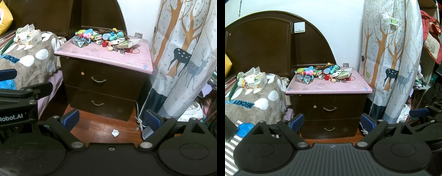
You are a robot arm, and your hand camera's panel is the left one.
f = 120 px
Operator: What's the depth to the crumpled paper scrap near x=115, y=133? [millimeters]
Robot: 738 mm
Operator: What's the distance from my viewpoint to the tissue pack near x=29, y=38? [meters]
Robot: 0.46 m
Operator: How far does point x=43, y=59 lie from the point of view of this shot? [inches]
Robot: 20 in
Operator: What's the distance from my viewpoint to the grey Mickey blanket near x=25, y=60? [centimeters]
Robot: 42 cm
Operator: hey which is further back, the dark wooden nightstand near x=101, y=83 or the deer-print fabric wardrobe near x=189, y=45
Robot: the dark wooden nightstand
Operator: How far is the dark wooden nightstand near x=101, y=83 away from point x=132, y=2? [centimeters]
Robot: 55 cm
